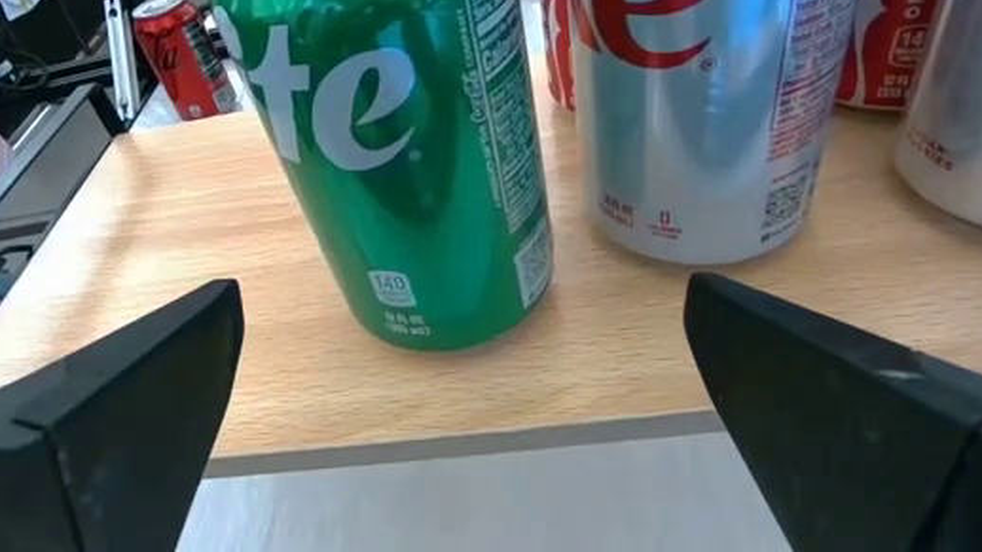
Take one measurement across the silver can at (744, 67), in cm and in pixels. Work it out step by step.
Actual span ≈ 6.1 cm
Edges: (575, 67), (838, 67)
Span in pixels = 838 - 575 = 263 px
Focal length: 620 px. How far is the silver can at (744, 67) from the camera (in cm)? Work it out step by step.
Distance from the camera = focal length * actual span / span in pixels = 620 * 6.1 / 263 = 14.4 cm
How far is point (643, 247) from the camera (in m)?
0.183
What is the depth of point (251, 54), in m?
0.121
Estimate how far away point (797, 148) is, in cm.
15.7
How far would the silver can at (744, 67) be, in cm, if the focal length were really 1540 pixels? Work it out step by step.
Distance from the camera = focal length * actual span / span in pixels = 1540 * 6.1 / 263 = 35.7 cm
